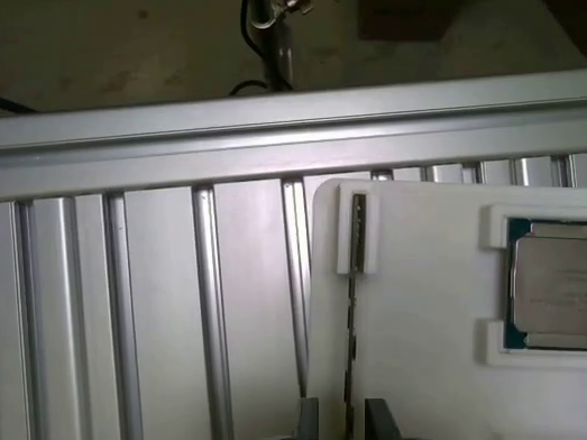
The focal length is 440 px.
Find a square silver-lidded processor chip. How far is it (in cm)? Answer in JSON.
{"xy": [563, 277], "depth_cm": 17.3}
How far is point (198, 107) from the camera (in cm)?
19.6
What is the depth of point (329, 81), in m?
1.07
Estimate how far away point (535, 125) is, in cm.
19.7
